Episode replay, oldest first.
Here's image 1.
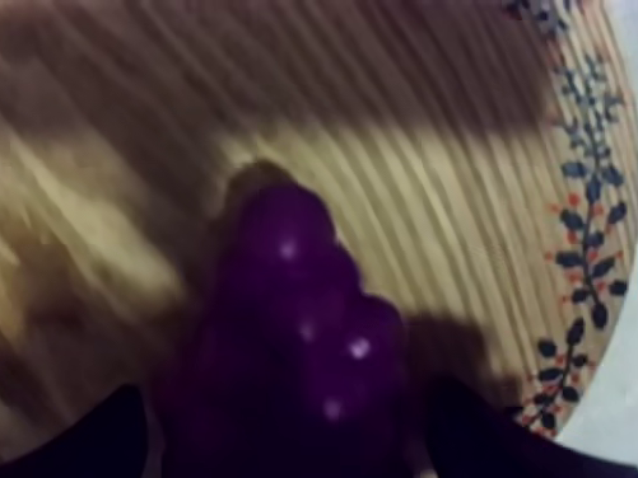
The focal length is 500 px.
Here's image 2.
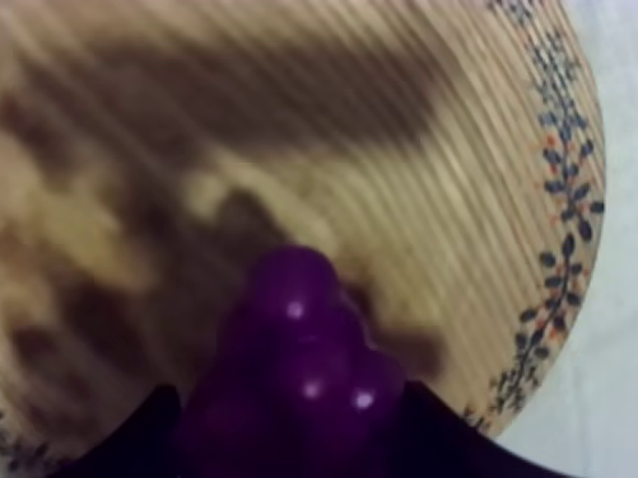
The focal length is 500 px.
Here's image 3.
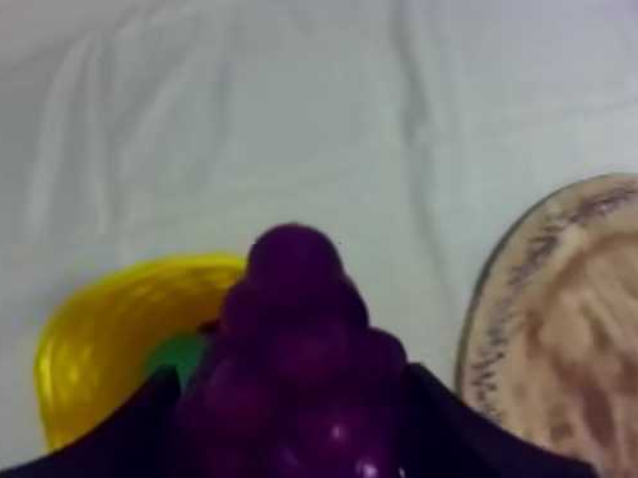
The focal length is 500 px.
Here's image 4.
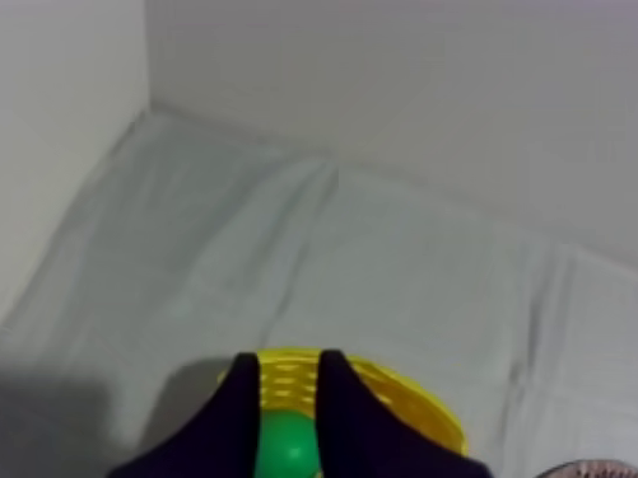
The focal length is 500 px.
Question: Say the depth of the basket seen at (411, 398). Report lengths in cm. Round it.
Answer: 37 cm.

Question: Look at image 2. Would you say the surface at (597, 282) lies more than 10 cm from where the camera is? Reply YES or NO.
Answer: YES.

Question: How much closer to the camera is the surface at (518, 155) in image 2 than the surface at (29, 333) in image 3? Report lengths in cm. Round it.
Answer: 23 cm.

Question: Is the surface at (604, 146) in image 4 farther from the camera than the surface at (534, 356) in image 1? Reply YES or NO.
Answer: YES.

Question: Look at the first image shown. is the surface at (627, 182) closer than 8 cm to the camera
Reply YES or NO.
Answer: NO.

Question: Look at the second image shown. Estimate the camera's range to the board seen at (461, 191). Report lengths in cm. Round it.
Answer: 17 cm.

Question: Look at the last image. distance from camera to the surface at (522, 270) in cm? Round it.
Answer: 56 cm.

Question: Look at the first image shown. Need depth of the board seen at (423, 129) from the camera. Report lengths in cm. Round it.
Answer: 12 cm.

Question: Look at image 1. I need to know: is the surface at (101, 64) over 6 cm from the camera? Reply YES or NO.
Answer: YES.

